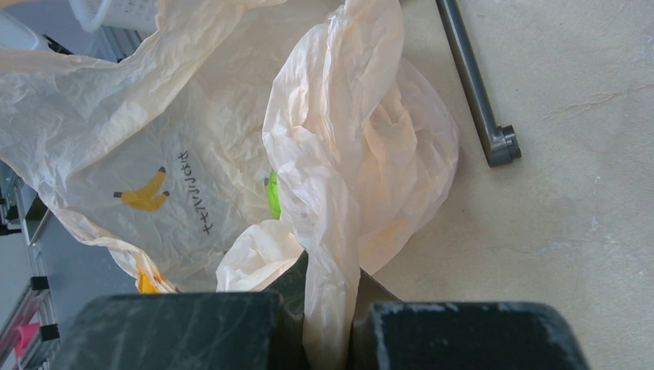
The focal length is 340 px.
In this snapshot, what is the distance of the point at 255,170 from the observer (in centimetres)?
32.0

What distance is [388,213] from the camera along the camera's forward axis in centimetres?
15.8

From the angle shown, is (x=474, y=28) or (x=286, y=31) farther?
(x=286, y=31)

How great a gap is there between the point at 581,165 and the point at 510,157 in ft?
0.146

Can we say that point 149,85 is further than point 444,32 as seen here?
No

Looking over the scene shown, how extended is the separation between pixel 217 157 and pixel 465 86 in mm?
216

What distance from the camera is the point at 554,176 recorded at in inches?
8.85

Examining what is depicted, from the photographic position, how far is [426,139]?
193mm

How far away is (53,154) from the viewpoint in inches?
8.94

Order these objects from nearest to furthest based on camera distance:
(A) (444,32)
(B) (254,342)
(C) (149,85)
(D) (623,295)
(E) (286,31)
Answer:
(B) (254,342) < (D) (623,295) < (C) (149,85) < (A) (444,32) < (E) (286,31)

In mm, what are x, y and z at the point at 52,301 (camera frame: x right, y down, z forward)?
(-558, 221, 657)

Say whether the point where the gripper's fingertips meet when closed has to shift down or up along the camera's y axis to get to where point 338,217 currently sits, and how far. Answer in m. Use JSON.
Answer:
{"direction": "up", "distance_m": 0.018}

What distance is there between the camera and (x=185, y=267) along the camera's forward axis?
286 millimetres

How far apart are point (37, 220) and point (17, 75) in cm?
67.1

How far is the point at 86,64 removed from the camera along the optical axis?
0.232 m

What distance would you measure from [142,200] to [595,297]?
331 millimetres

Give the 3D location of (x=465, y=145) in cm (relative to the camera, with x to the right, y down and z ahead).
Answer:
(10.2, -3.4, 25.7)

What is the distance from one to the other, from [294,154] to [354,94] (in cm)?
3.0

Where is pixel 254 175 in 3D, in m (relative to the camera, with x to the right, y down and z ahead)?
(-0.076, -0.014, 0.320)

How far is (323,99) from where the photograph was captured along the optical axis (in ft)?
0.369

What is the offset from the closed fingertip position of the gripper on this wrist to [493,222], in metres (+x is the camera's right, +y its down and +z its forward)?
(0.119, -0.002, 0.095)

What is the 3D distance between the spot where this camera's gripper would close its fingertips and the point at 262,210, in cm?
18.4

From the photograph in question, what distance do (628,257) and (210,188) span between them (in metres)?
0.311

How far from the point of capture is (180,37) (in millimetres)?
252

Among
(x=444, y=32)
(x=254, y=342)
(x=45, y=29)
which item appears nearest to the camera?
(x=254, y=342)

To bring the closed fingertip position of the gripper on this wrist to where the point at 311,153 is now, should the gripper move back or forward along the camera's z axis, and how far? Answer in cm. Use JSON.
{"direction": "back", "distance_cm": 4.4}
